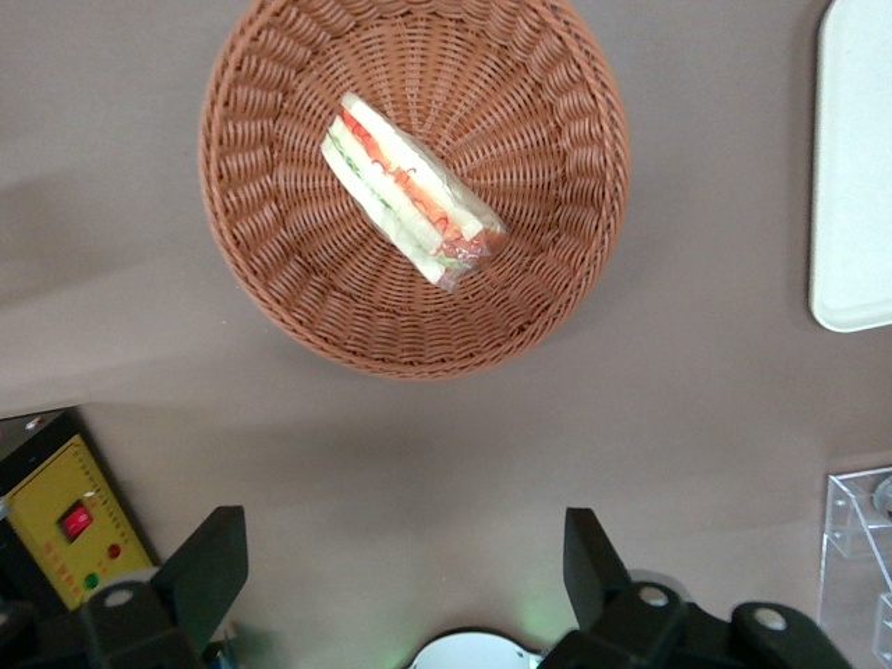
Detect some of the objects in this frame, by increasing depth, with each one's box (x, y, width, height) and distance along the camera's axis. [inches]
wrapped sandwich: [321, 93, 185, 197], 12.4 in
brown wicker basket: [199, 0, 430, 379], 15.1 in
white plastic tray: [810, 0, 82, 332], 16.7 in
yellow black control box: [0, 408, 155, 208], 18.6 in
clear acrylic box: [818, 467, 74, 202], 23.6 in

